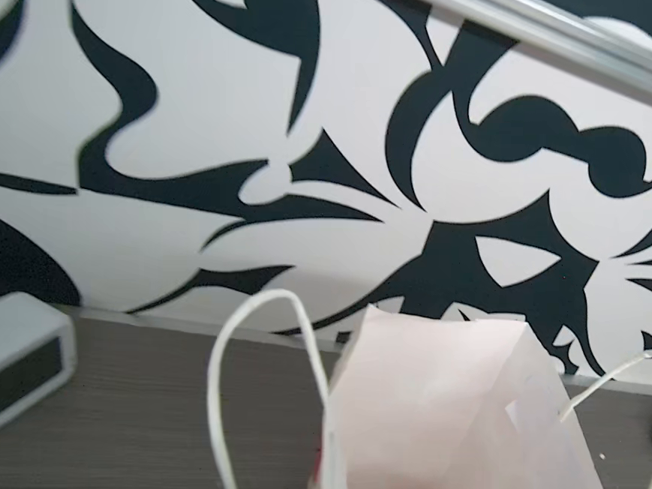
Given pixel column 321, row 199 and pixel column 415, row 29, the farther one from the lens is pixel column 321, row 199.
Compared with pixel column 530, row 187, pixel column 617, row 385 is farther from the lens by 6.2 inches.
The distance between the camera and pixel column 291, row 190 comes out to 21.6 inches.
The z-distance from the camera to pixel column 10, row 370 is 18.9 inches.
The z-distance from the camera to pixel column 464, row 114 is 19.1 inches.
